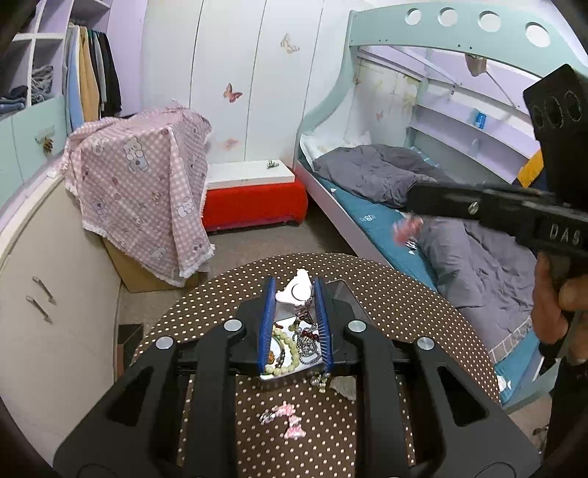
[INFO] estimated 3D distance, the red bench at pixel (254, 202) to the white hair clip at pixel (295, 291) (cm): 130.6
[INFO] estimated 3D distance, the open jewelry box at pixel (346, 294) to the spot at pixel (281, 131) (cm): 147.3
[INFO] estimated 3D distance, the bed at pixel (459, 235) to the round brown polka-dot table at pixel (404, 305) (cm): 64.0
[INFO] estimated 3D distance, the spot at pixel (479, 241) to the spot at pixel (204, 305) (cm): 122.6
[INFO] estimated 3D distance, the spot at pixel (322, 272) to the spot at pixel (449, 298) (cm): 57.9
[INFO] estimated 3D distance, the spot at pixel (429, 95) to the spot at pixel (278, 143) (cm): 148.7
